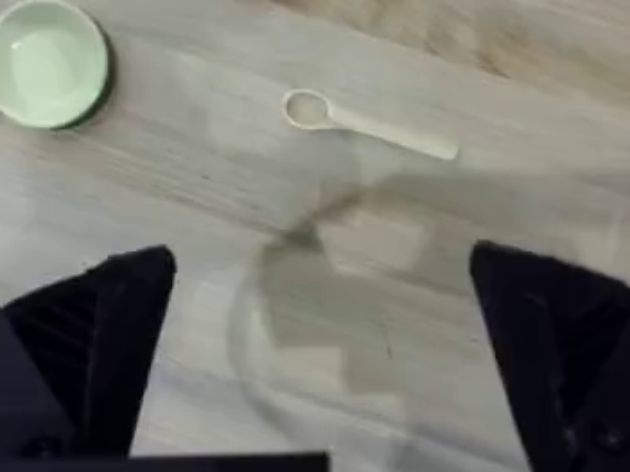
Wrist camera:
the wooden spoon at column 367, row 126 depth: 40.0 centimeters
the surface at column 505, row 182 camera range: 40.1 centimeters
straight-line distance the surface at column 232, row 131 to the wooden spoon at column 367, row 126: 8.3 centimeters
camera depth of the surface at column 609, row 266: 40.1 centimeters
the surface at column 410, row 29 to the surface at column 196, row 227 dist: 18.0 centimeters
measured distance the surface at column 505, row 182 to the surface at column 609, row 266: 8.2 centimeters
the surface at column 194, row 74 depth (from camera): 40.5 centimeters
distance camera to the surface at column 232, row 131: 40.6 centimeters
